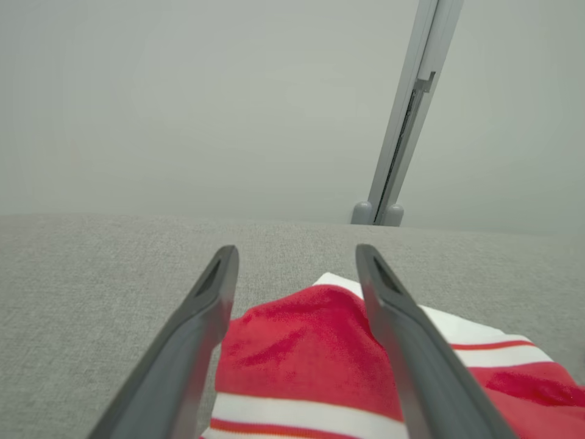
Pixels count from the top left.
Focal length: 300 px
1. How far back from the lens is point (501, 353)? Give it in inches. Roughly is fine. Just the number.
6
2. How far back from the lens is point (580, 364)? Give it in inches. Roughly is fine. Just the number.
7
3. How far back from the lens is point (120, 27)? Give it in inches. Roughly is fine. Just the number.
19
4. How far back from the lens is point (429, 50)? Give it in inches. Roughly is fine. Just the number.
20
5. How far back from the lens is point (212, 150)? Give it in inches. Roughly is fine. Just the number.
23
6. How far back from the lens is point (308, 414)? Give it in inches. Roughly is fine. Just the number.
4
